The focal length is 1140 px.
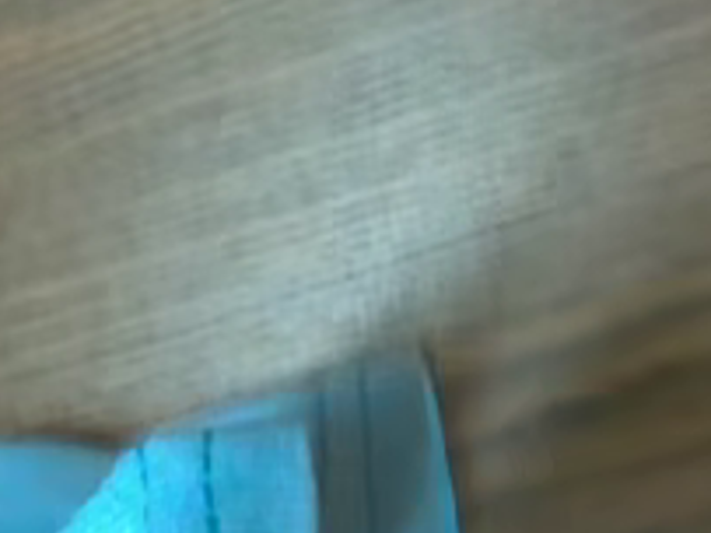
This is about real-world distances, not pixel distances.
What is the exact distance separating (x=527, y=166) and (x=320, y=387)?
49 mm

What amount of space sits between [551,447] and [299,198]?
0.058 m

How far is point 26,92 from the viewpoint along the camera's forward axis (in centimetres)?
19.7

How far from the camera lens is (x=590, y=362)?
0.185 m

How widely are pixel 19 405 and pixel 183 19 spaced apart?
7.3 cm

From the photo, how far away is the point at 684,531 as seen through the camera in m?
0.184

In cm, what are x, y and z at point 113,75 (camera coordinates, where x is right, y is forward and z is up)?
(-4.2, 19.5, 3.3)

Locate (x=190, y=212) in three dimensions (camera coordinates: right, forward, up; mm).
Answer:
(-29, 194, 9)

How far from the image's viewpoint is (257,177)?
19.2 centimetres

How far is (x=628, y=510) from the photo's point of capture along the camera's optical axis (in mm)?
185

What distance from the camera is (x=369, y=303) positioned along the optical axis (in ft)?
0.622

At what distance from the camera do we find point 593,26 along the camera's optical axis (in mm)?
185

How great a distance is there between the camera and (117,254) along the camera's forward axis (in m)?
0.195

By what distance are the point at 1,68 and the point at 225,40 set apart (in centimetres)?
4.1

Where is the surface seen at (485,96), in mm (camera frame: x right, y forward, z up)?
(20, 187, 27)

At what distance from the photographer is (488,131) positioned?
18.7 cm
